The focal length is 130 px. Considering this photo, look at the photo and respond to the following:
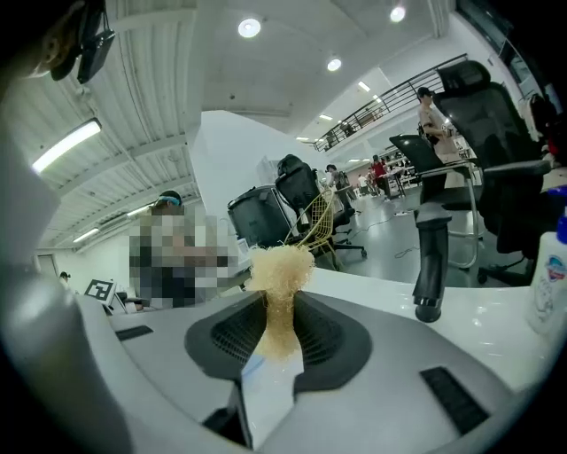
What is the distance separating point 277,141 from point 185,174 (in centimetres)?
267.0

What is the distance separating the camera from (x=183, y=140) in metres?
1.707

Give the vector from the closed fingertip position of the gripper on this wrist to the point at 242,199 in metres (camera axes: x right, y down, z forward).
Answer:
(-0.423, -0.337, 1.270)

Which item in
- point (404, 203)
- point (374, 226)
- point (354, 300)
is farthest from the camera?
point (404, 203)

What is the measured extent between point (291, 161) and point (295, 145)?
293.0 cm

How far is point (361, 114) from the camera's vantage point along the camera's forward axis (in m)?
3.755

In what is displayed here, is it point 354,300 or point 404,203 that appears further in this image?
point 404,203

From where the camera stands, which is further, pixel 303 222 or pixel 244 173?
pixel 244 173

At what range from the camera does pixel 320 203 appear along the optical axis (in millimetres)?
1059

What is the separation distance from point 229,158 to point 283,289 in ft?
9.388

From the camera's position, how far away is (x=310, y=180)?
41.43 inches

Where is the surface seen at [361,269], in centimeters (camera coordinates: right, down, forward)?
(69.6, 37.4, 105.0)

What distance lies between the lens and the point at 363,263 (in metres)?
1.111

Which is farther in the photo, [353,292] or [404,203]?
[404,203]

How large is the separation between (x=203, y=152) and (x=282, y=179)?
1244 mm

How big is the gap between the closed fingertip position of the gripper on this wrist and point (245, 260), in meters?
0.800

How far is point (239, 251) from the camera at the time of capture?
3.197ft

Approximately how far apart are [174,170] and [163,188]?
757 mm

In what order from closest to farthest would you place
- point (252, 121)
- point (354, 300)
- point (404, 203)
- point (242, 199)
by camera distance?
1. point (354, 300)
2. point (242, 199)
3. point (404, 203)
4. point (252, 121)

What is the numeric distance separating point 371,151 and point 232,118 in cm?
469.0

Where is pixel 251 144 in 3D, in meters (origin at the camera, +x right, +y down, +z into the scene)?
(-0.711, -1.842, 2.706)

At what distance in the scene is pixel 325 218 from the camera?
711mm

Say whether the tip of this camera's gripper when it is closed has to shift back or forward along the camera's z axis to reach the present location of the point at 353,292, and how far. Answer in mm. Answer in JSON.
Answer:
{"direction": "forward", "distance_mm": 172}

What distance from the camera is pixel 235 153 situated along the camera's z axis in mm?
2460

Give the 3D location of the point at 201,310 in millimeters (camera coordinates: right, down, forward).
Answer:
(-48, 50, 65)

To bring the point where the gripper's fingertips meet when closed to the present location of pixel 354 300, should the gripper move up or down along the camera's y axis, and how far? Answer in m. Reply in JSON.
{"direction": "down", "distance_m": 0.112}

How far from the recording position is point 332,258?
1.219 meters
